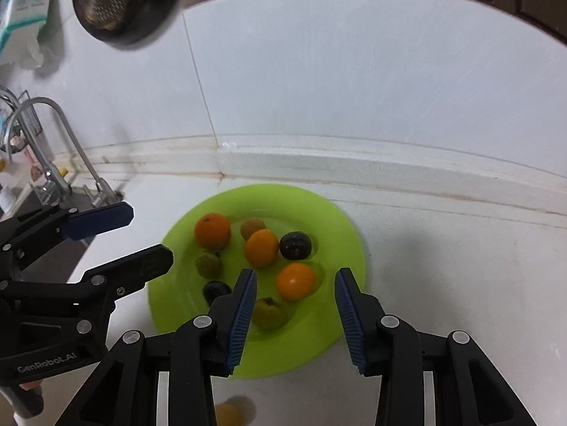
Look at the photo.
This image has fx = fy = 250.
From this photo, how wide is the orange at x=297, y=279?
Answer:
3.5 centimeters
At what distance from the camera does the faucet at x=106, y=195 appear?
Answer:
34.7 centimeters
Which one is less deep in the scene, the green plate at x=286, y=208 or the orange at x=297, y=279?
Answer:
the orange
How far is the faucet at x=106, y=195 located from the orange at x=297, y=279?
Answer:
38.0 centimeters
